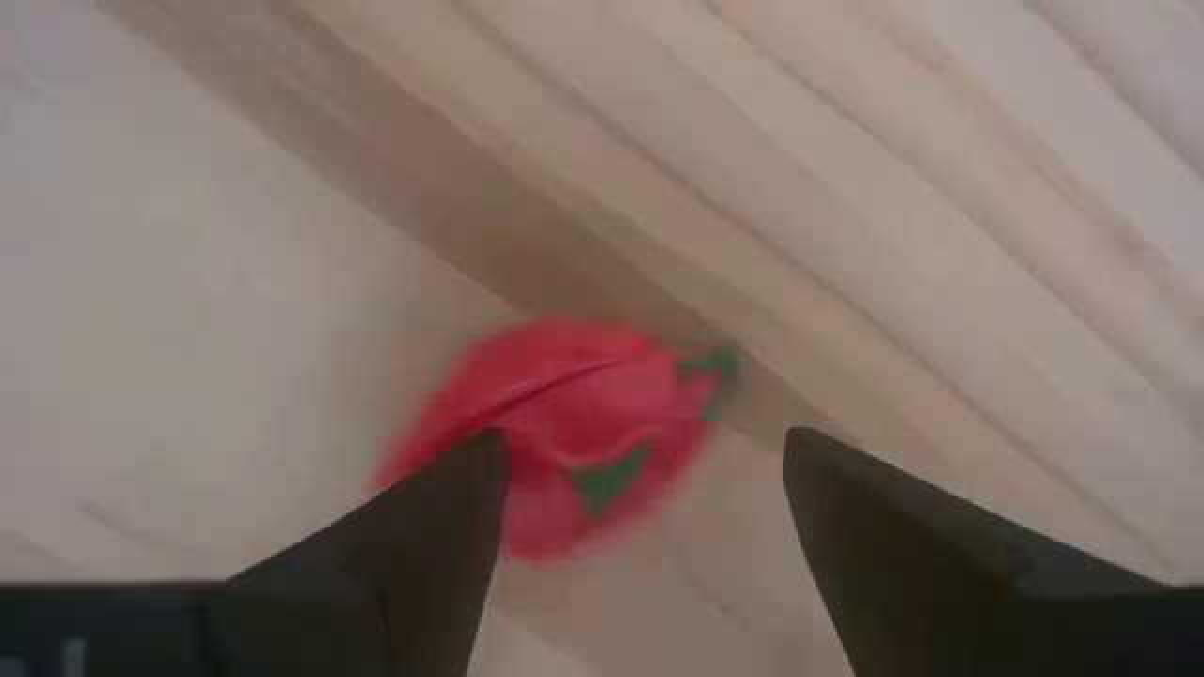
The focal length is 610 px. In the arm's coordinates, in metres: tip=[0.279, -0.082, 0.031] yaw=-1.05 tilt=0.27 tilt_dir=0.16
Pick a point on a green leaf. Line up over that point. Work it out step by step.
Green leaf: at (608, 484)
Where the gripper would land: (634, 417)
Gap right in the image ≈ -0.005 m
Gap up in the image ≈ -0.015 m
Image right, in the arm's axes = (cos(yaw), sin(yaw)) = (cos(-1.05), sin(-1.05)) = (0.498, -0.867)
Image up, in the arm's axes = (-sin(yaw), cos(yaw)) = (0.867, 0.498)
Move = gap right × image right + gap up × image up = -0.005 × (0.498, -0.867) + (-0.015) × (0.867, 0.498) = (-0.015, -0.003) m
New position = tip + move = (0.279, -0.082) + (-0.015, -0.003) = (0.264, -0.085) m
Length of the move = √((-0.015)² + (-0.003)²) = 0.015 m
Lined up already (within 0.02 m)? 0.015 < 0.02, so yes
